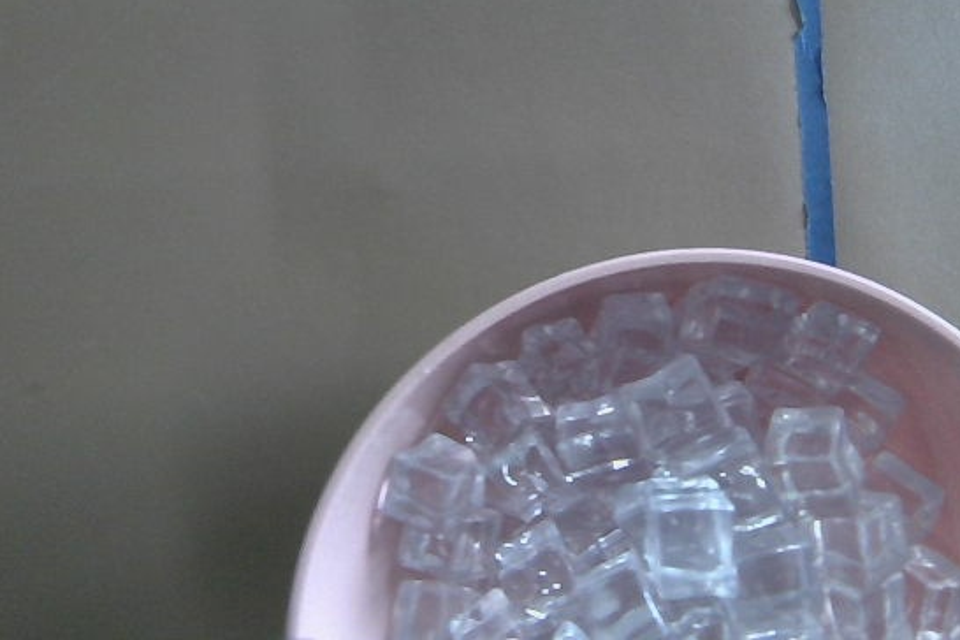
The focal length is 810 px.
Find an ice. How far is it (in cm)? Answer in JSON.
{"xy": [435, 482], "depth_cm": 24.1}
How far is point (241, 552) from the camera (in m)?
0.30
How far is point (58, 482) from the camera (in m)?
0.30
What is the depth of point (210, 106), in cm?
30.3
